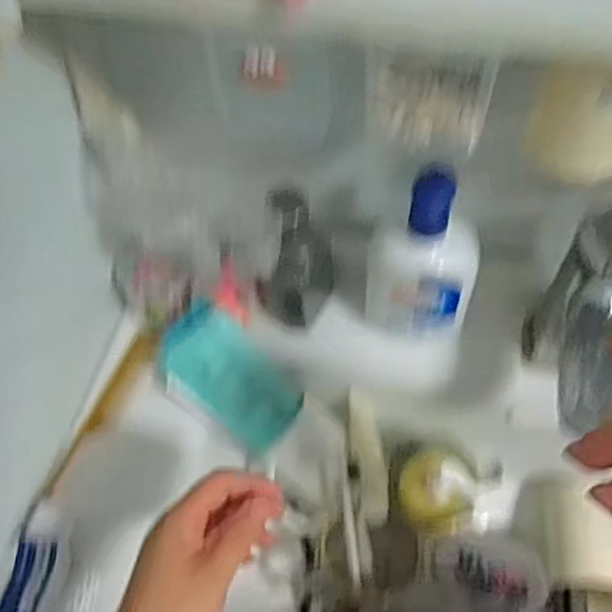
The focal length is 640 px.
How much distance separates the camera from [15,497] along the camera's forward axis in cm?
52.0

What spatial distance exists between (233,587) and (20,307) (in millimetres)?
319

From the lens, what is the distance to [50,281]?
52.2cm

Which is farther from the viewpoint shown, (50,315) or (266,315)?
(266,315)

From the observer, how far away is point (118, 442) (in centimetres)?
55.9

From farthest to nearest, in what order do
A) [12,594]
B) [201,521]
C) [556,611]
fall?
[556,611]
[12,594]
[201,521]

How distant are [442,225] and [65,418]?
0.361m

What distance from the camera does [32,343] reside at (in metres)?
0.519

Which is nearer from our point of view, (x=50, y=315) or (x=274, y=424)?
(x=50, y=315)

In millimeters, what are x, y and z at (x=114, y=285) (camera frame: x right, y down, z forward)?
(-177, -19, 590)

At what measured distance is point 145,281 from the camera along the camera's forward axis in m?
0.580

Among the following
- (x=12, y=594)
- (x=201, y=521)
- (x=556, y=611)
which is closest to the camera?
(x=201, y=521)

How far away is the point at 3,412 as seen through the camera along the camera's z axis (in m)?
0.503

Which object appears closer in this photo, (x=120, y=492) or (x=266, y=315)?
(x=120, y=492)

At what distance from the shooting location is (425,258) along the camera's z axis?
1.659 feet

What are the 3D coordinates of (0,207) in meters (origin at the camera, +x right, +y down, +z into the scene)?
(-0.219, -0.070, 0.457)

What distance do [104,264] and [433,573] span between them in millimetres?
410

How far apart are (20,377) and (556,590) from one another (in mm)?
488

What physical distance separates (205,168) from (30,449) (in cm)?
27.4

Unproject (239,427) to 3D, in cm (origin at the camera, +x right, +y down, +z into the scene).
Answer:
(-6.0, 11.1, 58.0)

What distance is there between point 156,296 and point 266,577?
286mm

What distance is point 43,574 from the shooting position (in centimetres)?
49.8

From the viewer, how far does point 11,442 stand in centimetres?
51.3
